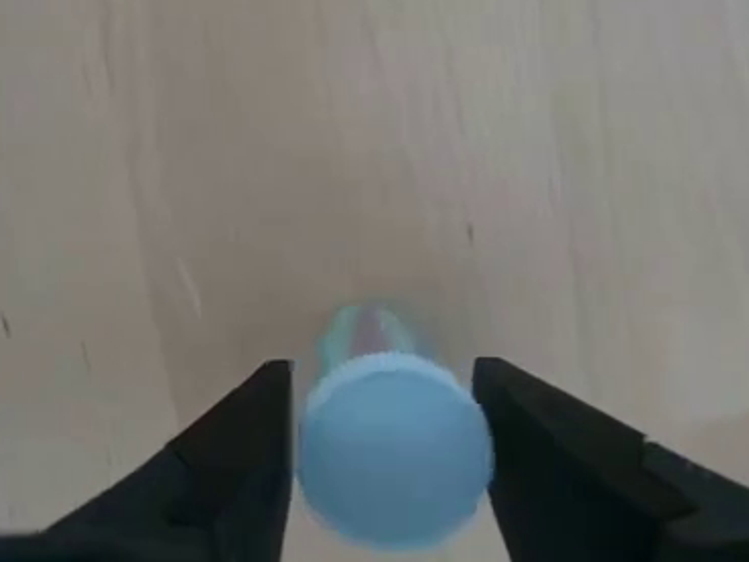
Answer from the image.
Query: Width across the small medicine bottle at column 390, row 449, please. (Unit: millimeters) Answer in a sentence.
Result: The estimated width of the small medicine bottle at column 390, row 449 is 26mm.
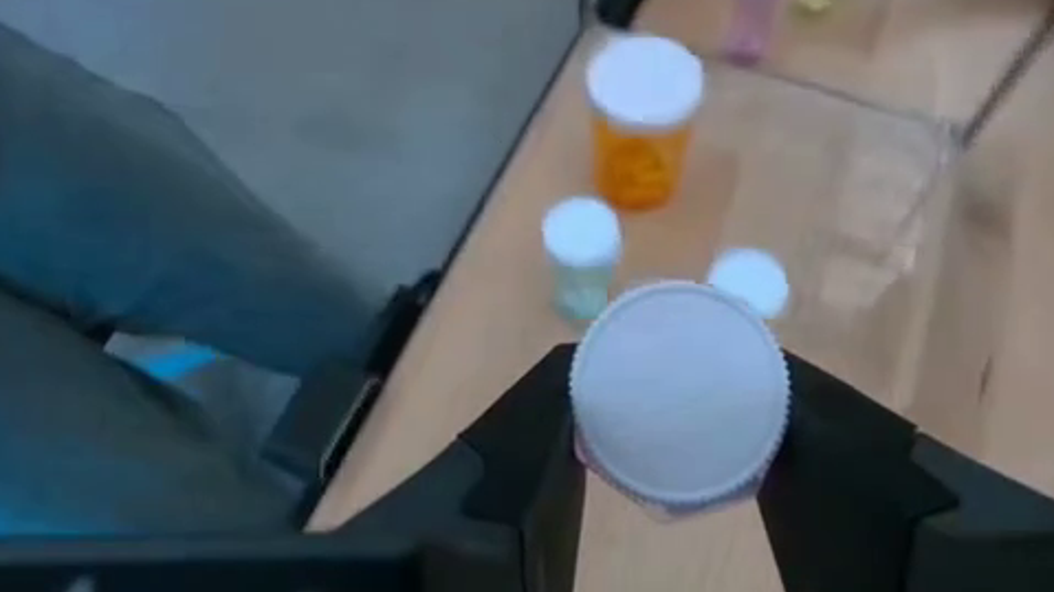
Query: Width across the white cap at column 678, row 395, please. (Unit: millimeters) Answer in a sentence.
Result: The estimated width of the white cap at column 678, row 395 is 26mm.
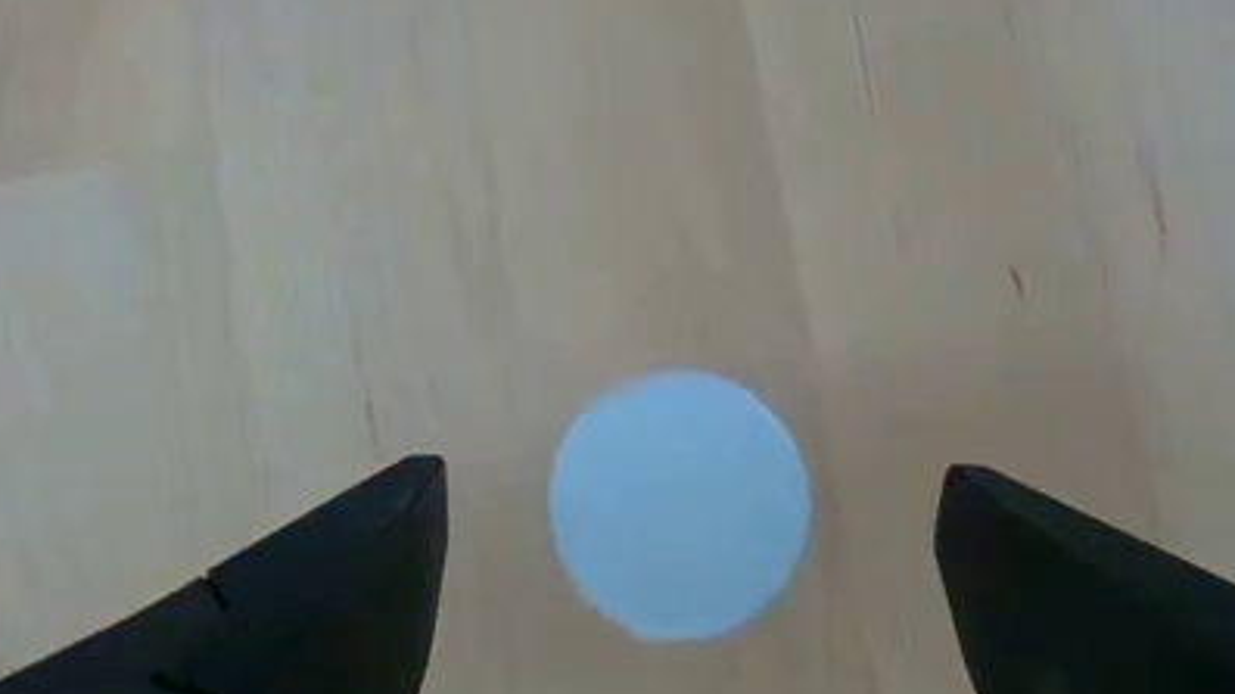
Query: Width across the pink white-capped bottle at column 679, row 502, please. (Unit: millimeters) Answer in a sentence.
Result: The estimated width of the pink white-capped bottle at column 679, row 502 is 26mm.
